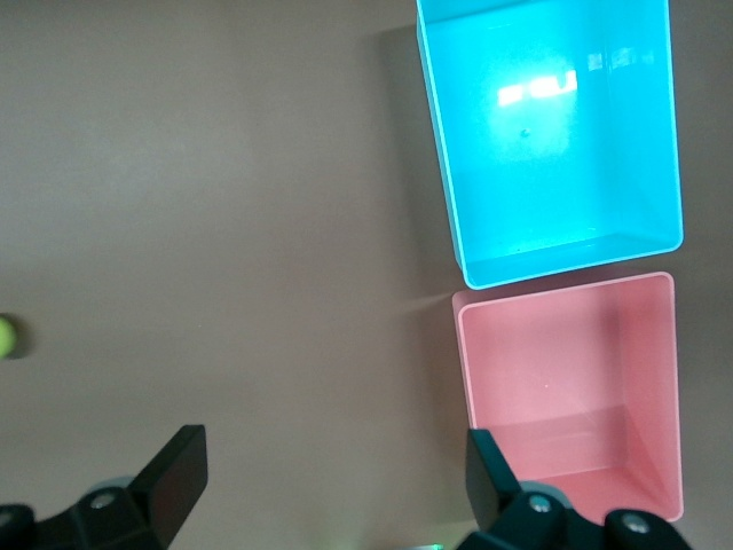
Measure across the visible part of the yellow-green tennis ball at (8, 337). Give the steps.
Physical size ≈ 4.6 cm
Edges: (8, 321), (8, 354)
Apparent size = 354 − 321 = 33 px
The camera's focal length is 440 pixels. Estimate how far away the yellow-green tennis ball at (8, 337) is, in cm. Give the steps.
Distance = focal length × physical size ÷ apparent size = 440 × 4.6 ÷ 33 = 61.3 cm
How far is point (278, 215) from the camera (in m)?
0.567
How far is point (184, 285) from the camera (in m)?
0.585
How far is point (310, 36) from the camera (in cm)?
52.5
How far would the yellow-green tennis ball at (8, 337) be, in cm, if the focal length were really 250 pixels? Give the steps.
Distance = focal length × physical size ÷ apparent size = 250 × 4.6 ÷ 33 = 34.8 cm
